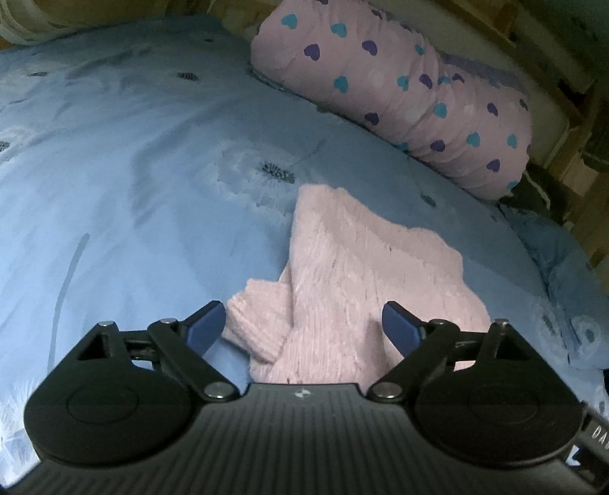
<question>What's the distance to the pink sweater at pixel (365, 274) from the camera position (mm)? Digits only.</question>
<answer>201</answer>
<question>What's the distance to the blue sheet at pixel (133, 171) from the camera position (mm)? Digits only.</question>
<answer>250</answer>
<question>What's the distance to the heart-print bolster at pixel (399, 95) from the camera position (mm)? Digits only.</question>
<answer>613</answer>
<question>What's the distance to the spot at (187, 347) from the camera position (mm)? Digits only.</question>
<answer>80</answer>
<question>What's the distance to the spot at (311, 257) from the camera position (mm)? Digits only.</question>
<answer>196</answer>
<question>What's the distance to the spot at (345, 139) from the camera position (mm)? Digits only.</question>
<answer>590</answer>
